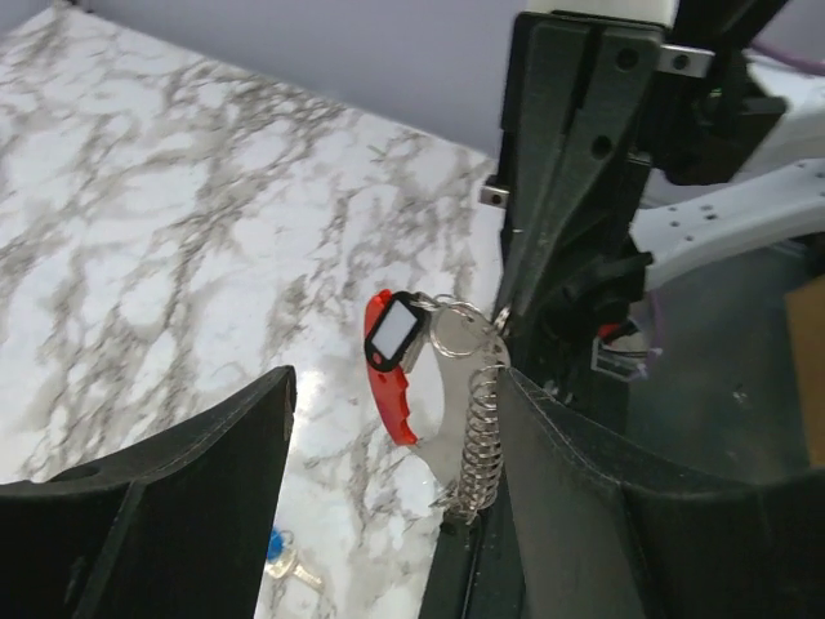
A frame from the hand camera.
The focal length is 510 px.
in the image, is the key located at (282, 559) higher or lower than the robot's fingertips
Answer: lower
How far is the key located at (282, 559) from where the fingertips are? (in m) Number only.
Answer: 0.318
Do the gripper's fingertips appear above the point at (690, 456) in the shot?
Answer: yes
